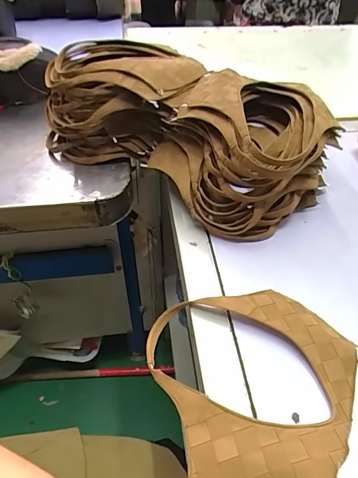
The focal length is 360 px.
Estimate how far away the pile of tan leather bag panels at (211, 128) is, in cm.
51.1
